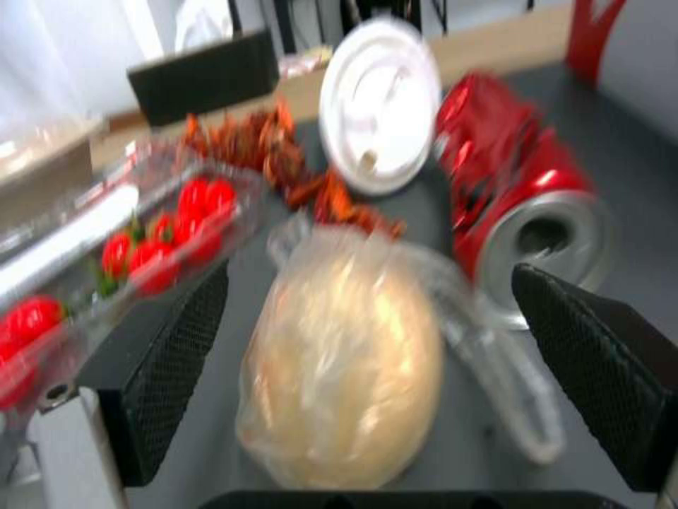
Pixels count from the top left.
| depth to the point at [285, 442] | 11 cm |
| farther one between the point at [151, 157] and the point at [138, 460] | The point at [151, 157] |
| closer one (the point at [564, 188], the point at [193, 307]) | The point at [193, 307] |
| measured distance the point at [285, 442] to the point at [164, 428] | 4 cm |
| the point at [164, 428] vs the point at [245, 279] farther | The point at [245, 279] |
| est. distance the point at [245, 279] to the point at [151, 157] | 21 cm |
